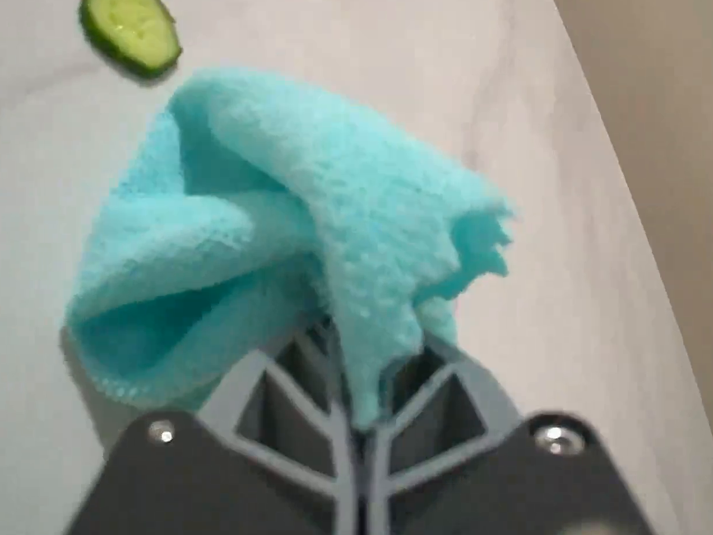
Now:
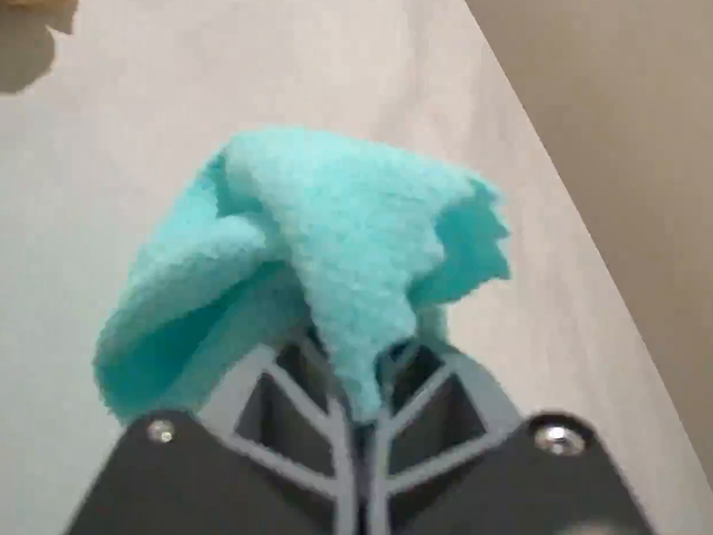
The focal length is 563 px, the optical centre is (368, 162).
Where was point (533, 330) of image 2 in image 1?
[599, 313]
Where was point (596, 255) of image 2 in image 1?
[648, 254]
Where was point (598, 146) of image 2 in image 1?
[658, 147]
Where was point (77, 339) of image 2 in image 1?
hidden
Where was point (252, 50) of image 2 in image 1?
out of view
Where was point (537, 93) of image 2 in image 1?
[603, 86]
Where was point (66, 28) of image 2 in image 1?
out of view
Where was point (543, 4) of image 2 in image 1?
out of view
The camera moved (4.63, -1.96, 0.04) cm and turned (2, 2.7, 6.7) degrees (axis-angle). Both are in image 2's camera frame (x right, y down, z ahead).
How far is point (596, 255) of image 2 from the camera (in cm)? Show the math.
In image 1: (648, 254)
Lens distortion: too large to triangulate
Depth ≈ 72.7 cm
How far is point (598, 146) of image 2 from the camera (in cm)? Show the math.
In image 1: (658, 147)
Lens distortion: too large to triangulate
Depth ≈ 90.2 cm
